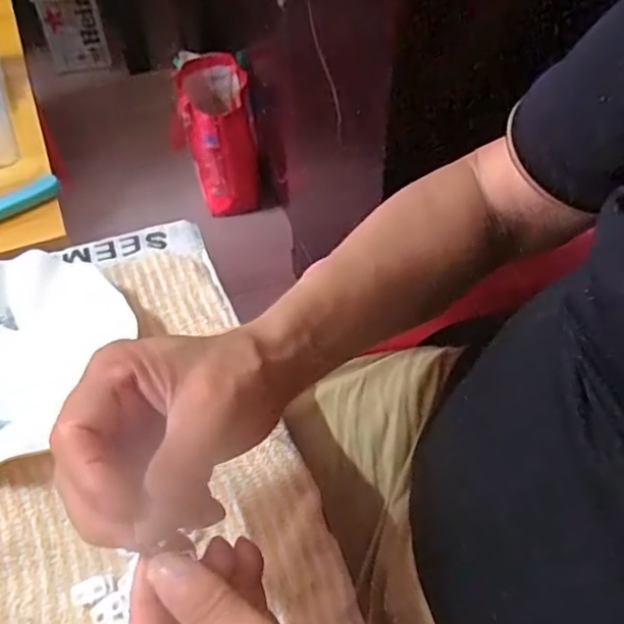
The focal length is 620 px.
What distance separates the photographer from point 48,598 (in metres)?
0.318

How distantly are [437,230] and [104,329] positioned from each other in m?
0.239

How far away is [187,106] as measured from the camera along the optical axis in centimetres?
125.9

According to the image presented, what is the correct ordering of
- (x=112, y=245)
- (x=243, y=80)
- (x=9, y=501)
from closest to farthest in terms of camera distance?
(x=9, y=501)
(x=112, y=245)
(x=243, y=80)

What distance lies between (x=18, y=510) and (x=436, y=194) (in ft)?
1.078

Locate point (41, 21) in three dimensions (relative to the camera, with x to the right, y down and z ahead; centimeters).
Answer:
(-71.4, -75.0, 174.0)

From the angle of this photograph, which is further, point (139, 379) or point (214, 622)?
point (139, 379)

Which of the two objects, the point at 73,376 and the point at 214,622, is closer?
the point at 214,622

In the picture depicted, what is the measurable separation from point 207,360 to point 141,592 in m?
0.101

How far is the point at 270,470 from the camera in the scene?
1.221ft

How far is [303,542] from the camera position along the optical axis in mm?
334

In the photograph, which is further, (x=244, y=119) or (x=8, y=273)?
(x=244, y=119)

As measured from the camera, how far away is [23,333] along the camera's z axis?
1.477ft

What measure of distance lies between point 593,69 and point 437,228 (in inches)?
4.60

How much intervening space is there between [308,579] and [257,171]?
1.093 metres

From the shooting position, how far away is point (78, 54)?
1.832 m

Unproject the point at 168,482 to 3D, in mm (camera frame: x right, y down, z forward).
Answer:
(-59, 70, 245)

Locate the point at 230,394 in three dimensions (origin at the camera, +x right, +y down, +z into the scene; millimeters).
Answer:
(-35, 36, 263)

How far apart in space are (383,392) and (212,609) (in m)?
0.272

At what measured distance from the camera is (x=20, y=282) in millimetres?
470

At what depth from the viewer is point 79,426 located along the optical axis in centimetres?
24.2

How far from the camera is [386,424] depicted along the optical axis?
1.485 ft

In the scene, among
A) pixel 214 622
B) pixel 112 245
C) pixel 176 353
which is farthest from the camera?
pixel 112 245
